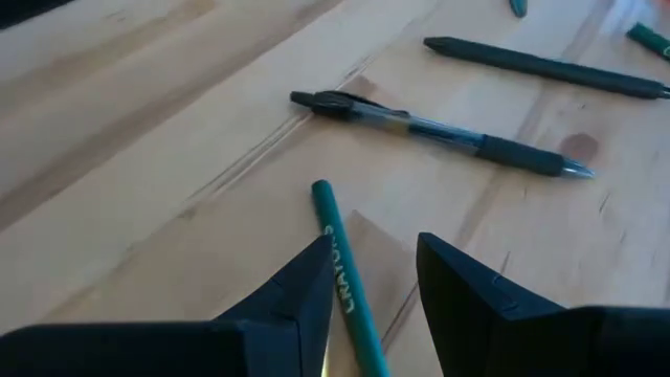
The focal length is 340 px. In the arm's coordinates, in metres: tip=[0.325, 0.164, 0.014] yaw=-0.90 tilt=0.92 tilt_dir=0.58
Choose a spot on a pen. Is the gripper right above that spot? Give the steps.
Pen: pixel (333, 104)
Going straight down, the gripper lands at: (361, 271)
Gap right in the picture ≈ -0.013 m
Gap up in the picture ≈ 0.080 m
Picture right, in the arm's axes = (cos(yaw), sin(yaw)) = (cos(-0.90), sin(-0.90)) = (0.622, -0.783)
Picture up, in the arm's axes = (-sin(yaw), cos(yaw)) = (0.783, 0.622)
Move = gap right × picture right + gap up × picture up = -0.013 × (0.622, -0.783) + 0.080 × (0.783, 0.622) = (0.055, 0.060) m
Target = tip + move = (0.325, 0.164) + (0.055, 0.060) = (0.380, 0.224) m
Distance to move = √(0.055² + 0.060²) = 0.081 m
Lined up (within 0.02 m)? 0.081 ≥ 0.02, so no
